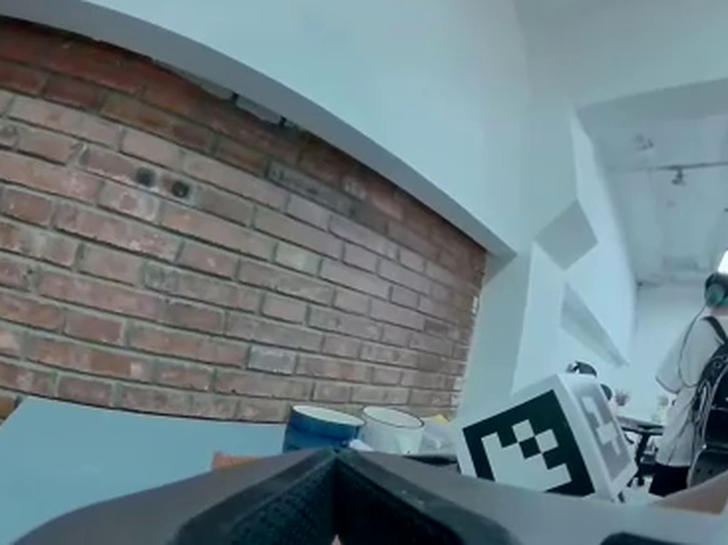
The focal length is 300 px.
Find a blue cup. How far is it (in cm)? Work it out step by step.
Position in the image: (311, 424)
Opposite edges: (287, 428), (361, 428)
Size in pixels = 361 − 287 = 74 px
Real size ≈ 6.6 cm
Depth = focal length × real size / size in pixels = 300 × 6.6 / 74 = 26.8 cm
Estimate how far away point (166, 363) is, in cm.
53.3
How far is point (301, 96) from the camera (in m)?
0.505
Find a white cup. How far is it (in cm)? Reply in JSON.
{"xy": [394, 432], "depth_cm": 30.1}
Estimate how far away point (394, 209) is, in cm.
81.9
